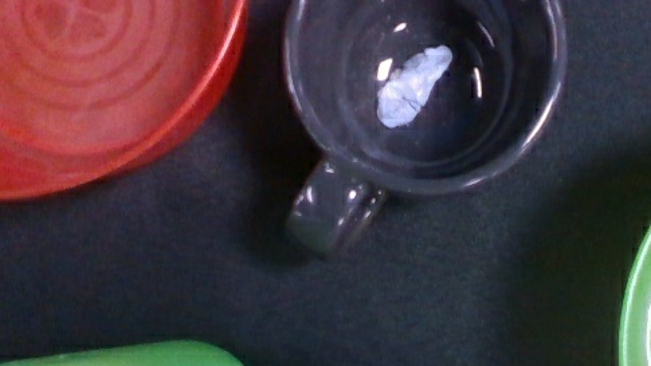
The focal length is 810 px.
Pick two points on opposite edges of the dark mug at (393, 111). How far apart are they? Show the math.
True size ≈ 5.7 cm
Edges: (298, 111), (552, 111)
Size in pixels = 552 - 298 = 254 px
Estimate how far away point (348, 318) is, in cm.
23.2
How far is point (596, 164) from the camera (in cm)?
23.0
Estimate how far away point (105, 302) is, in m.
0.233
